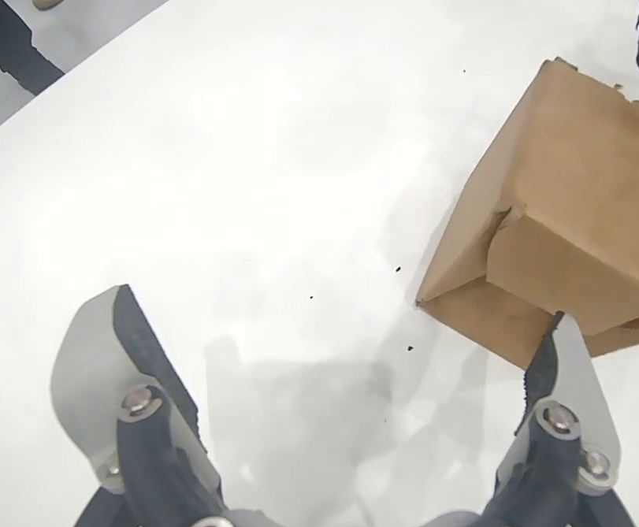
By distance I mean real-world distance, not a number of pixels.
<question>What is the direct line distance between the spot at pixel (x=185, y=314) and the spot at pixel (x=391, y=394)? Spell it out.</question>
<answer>Ten centimetres.</answer>
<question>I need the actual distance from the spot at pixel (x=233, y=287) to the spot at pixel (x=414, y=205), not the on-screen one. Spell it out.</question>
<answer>Ten centimetres.</answer>
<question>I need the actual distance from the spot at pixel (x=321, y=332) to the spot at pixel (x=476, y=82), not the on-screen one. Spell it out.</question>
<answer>Nineteen centimetres.</answer>
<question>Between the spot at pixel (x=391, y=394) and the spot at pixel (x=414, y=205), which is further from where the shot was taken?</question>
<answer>The spot at pixel (x=414, y=205).</answer>
